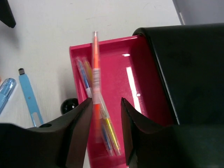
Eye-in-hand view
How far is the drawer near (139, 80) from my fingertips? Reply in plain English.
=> 9 centimeters in a straight line.
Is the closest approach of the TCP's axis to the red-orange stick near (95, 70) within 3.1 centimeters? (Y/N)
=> Y.
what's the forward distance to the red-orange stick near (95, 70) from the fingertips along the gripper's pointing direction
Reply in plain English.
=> 5 centimeters forward.
